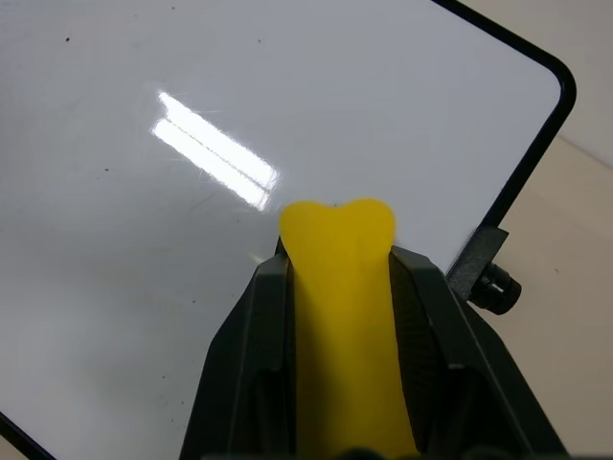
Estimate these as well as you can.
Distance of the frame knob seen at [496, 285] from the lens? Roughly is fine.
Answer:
108 millimeters
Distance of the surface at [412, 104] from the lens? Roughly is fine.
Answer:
116 millimeters
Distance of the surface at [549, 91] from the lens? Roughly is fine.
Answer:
111 millimeters
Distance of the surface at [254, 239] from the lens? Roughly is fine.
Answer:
114 millimeters
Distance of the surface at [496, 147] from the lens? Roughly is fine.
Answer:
111 millimeters
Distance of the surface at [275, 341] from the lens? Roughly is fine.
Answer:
65 millimeters
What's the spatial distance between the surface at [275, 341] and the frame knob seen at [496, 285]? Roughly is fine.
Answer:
74 millimeters
